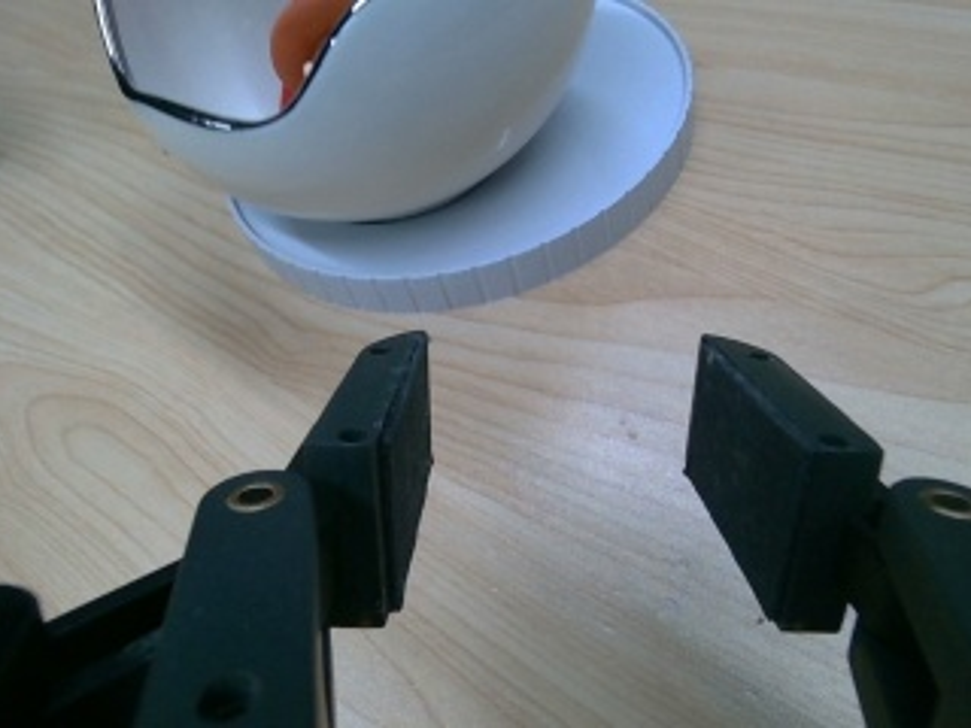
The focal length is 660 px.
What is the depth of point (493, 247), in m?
0.19
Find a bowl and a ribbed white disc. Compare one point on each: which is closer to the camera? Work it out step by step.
Bowl: at (368, 80), depth ≈ 13.7 cm
Ribbed white disc: at (535, 198), depth ≈ 19.7 cm
Compare the depths: 13.7 < 19.7
Closer to the camera: bowl
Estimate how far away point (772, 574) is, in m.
0.08
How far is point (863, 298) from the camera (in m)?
0.17
